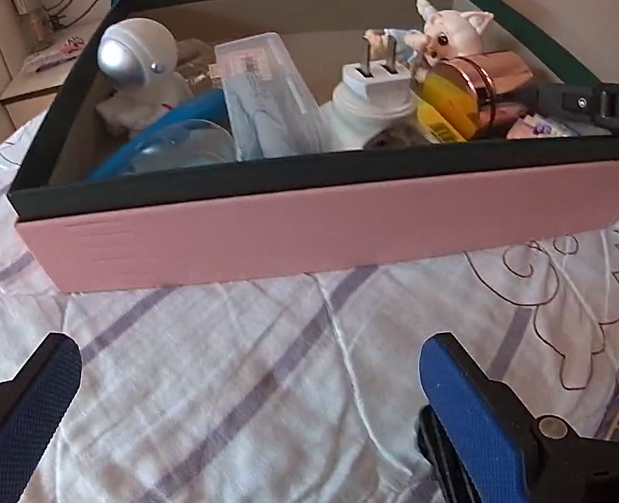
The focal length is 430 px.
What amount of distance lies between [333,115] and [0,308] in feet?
0.576

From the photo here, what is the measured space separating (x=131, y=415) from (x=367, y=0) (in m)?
0.331

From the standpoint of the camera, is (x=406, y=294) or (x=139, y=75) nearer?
(x=406, y=294)

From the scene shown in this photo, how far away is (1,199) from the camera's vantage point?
0.202 metres

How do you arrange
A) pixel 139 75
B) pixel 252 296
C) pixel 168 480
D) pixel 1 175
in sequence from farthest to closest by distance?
pixel 1 175 → pixel 139 75 → pixel 252 296 → pixel 168 480

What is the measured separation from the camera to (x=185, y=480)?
0.123 meters

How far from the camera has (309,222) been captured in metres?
0.155

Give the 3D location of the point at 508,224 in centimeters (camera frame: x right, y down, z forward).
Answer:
(8.7, -1.0, 17.4)

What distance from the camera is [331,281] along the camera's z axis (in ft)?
0.579

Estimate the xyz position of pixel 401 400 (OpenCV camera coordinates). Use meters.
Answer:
(0.033, 0.052, 0.143)

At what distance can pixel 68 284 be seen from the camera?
164mm

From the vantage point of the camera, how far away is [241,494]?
0.121 metres

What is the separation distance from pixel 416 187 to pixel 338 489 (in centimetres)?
10.5

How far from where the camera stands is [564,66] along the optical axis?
20.4 cm

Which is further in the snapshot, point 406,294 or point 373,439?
point 406,294

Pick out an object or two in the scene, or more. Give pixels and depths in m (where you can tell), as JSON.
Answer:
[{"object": "bed", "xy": [229, 420], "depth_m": 0.137}, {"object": "white plug", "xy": [373, 84], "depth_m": 0.165}, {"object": "clear plastic case", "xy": [267, 91]}, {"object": "box", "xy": [326, 217], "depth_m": 0.154}, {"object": "blue-rimmed clear dish", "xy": [180, 147]}]

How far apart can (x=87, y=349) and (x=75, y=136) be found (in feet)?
0.340

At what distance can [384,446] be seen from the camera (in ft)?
0.436
